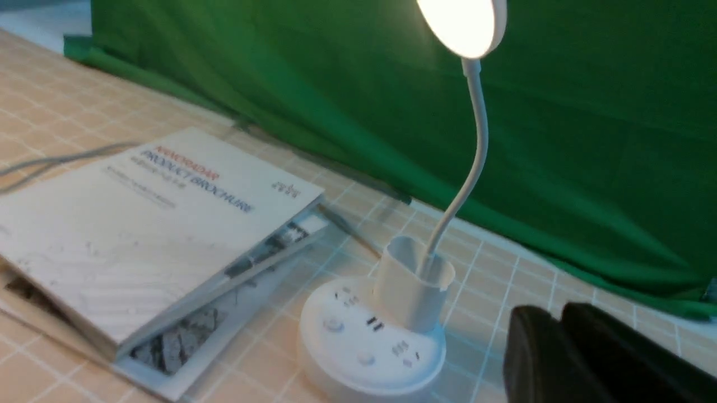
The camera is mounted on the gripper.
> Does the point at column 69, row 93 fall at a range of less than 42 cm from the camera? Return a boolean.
false
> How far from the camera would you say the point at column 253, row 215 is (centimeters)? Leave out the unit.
53.1
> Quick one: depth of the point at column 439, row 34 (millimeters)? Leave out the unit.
348
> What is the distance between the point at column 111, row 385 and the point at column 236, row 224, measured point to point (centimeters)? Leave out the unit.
18.5
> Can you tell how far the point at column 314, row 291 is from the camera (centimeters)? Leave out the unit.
51.7
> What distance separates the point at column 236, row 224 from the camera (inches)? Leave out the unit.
20.3
